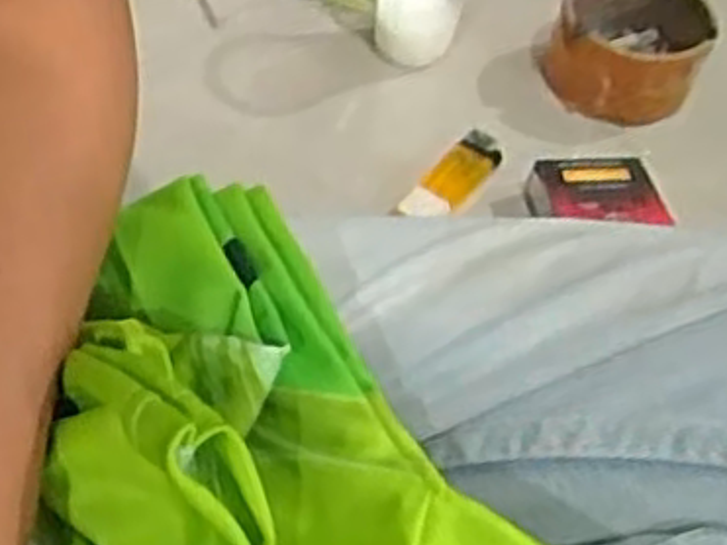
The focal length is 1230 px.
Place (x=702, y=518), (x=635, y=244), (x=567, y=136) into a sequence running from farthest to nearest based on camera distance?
(x=567, y=136), (x=635, y=244), (x=702, y=518)

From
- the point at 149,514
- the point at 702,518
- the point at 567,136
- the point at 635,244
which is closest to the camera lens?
the point at 149,514

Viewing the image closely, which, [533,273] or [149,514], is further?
[533,273]

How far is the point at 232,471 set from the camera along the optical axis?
28.0 centimetres

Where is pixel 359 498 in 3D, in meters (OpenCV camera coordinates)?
(-0.002, 0.056, 0.304)

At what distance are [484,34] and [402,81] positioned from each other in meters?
0.052

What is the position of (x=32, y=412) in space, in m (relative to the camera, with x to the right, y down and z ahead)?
(-0.078, 0.033, 0.282)

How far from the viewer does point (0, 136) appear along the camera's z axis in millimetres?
312

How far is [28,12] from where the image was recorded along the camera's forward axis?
333 millimetres

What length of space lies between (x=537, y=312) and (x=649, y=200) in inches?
10.94

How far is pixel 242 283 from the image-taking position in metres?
0.330

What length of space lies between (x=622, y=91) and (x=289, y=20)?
191 millimetres

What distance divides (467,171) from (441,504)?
36.6 cm

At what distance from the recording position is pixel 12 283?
0.291 m

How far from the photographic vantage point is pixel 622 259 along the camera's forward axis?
36.6cm

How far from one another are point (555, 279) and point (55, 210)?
0.147m

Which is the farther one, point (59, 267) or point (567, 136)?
point (567, 136)

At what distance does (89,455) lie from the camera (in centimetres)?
29.3

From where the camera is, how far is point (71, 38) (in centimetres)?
33.5

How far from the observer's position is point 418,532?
0.293 m

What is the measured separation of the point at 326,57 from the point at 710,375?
431 mm

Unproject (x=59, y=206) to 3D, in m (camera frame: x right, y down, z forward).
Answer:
(-0.078, -0.017, 0.309)

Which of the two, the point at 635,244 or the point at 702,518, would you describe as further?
the point at 635,244
